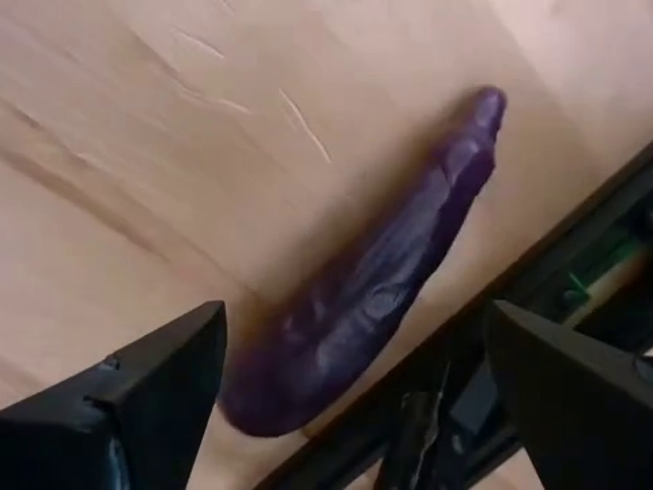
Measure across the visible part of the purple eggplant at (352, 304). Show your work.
True size ~ 15.1 cm
Opposite edges: (238, 428), (493, 154)
Apparent size = sqrt((493 - 238)**2 + (428 - 154)**2) = 374 px
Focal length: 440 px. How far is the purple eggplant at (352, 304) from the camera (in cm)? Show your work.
Distance = focal length * true size / apparent size = 440 * 15.1 / 374 = 17.8 cm
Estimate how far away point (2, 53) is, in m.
0.15
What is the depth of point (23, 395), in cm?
20.5
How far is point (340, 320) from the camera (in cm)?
17.0
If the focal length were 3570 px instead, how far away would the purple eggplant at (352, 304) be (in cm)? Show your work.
Distance = focal length * true size / apparent size = 3570 * 15.1 / 374 = 144.1 cm
